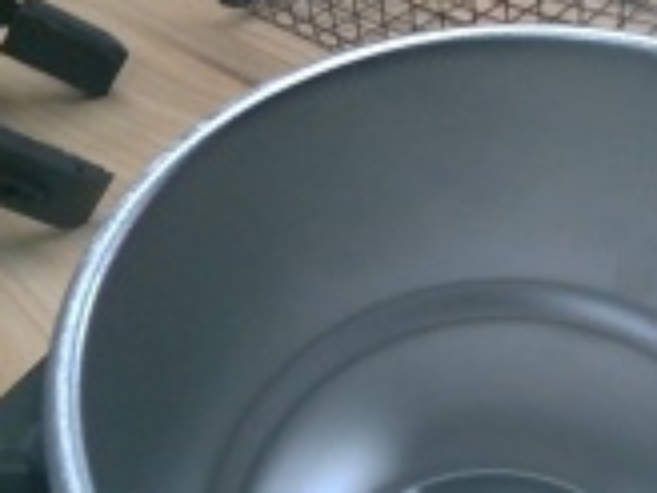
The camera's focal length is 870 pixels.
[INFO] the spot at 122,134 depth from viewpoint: 33.1cm
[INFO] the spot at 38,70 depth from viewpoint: 37.6cm
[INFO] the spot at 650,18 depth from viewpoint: 33.5cm
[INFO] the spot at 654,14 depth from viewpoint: 33.7cm
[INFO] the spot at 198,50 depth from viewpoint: 36.8cm
